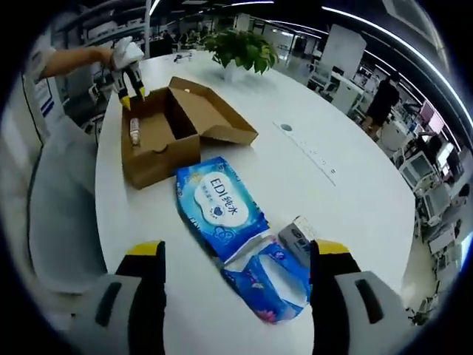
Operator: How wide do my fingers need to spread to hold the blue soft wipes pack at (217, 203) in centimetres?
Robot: 11.2
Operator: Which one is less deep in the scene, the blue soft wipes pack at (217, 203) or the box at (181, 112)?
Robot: blue soft wipes pack
